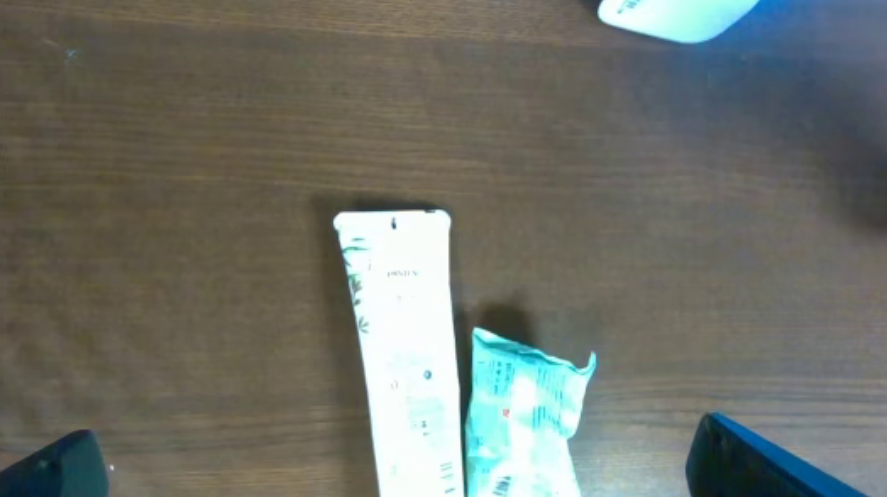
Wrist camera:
Question: In the camera's view, shifting the gripper which way, left or right, would narrow the sideways gap to the package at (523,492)?
Answer: right

Question: Discarding the one that sits lower in the picture, which of the tube or the package is kept?
Answer: the tube

